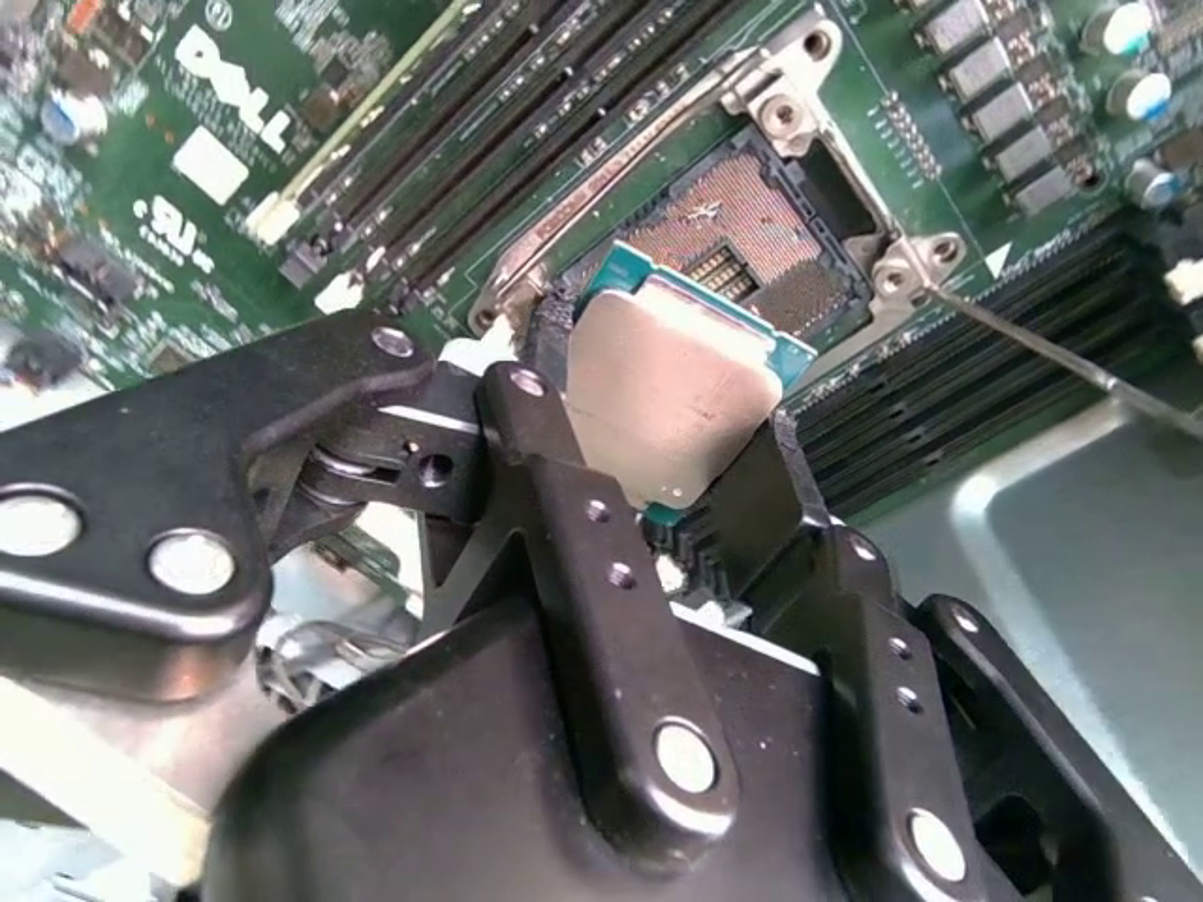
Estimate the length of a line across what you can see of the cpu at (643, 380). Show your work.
Real span ≈ 4.2 cm
Endpoints: (570, 338), (748, 440)
Span in pixels = √((748 − 570)² + (440 − 338)²) = 205 px
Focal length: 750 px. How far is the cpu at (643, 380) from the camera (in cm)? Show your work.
Depth = focal length × real span / span in pixels = 750 × 4.2 / 205 = 15.4 cm
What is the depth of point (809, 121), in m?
0.151
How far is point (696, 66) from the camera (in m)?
0.150
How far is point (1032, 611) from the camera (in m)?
0.174
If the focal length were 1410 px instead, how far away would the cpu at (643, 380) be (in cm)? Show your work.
Depth = focal length × real span / span in pixels = 1410 × 4.2 / 205 = 28.9 cm
